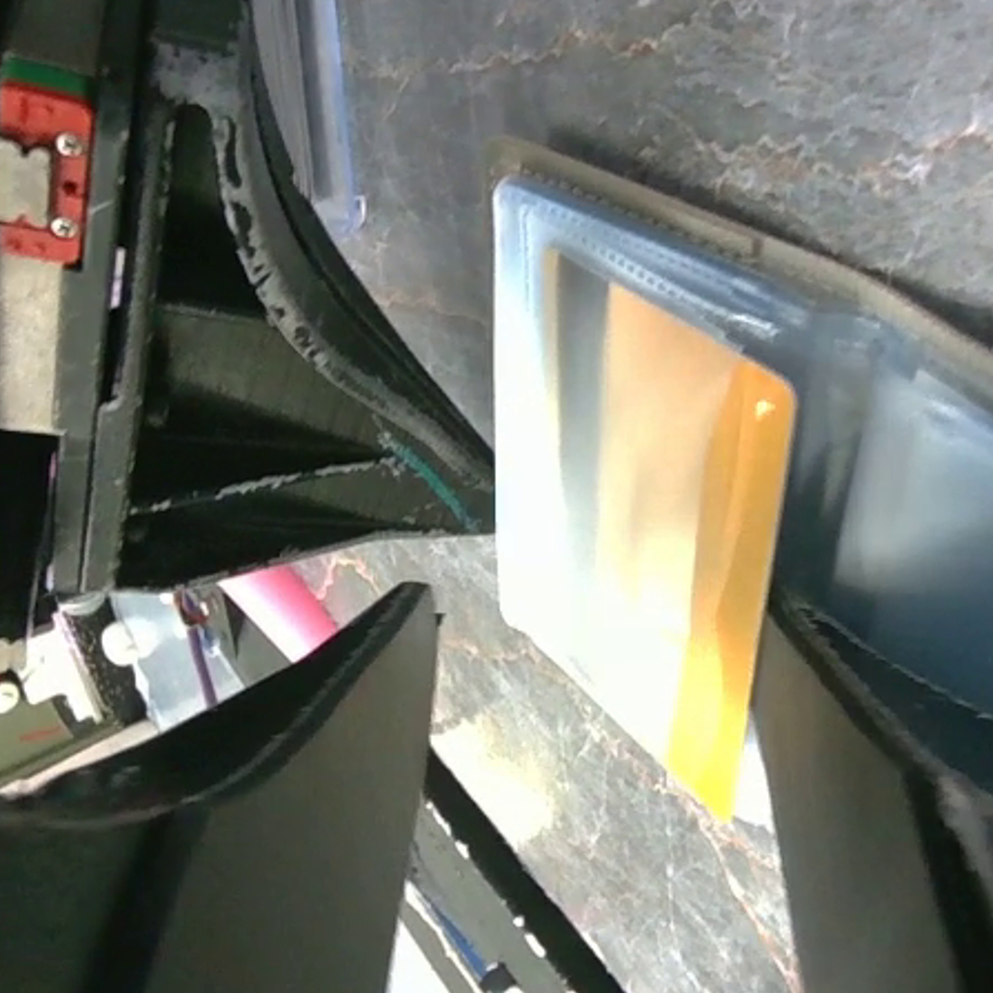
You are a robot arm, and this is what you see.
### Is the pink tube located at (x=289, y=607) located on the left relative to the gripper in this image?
yes

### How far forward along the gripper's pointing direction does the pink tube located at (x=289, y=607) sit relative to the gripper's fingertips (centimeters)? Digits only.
11.5

